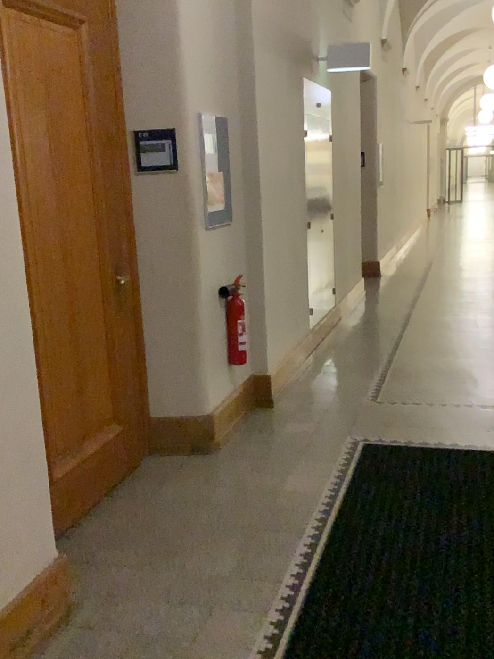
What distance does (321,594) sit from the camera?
105 inches

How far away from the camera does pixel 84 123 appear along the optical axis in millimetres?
3442

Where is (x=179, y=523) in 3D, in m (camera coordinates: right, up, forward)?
(-0.30, -0.85, 3.29)

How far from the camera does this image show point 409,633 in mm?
2428

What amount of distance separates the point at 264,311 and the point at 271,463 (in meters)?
1.30

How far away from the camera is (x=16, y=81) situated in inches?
112

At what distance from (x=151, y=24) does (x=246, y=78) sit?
1.01 m

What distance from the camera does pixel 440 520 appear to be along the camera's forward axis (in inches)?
125

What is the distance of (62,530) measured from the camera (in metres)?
3.20

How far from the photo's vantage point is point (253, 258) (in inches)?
188

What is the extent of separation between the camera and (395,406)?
4.71 metres

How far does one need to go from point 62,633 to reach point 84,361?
1.28 m

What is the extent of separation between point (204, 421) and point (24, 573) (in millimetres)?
1816

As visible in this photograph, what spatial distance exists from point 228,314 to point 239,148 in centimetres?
101

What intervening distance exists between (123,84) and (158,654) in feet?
8.49

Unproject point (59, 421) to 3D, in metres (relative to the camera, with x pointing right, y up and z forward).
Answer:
(-0.81, -0.39, 3.22)

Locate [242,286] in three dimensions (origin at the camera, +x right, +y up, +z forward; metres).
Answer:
(-0.02, 0.27, 4.71)

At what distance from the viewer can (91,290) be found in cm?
351
